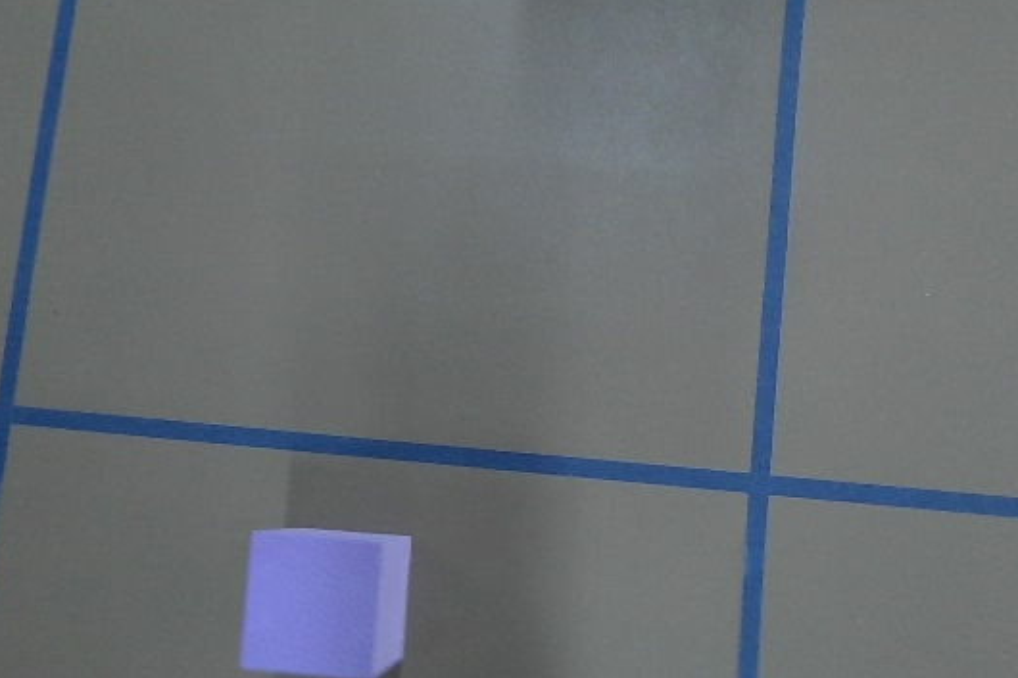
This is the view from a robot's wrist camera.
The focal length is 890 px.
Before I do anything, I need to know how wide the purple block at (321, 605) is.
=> Maybe 8 centimeters.
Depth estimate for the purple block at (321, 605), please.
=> It's roughly 40 centimeters from the lens.
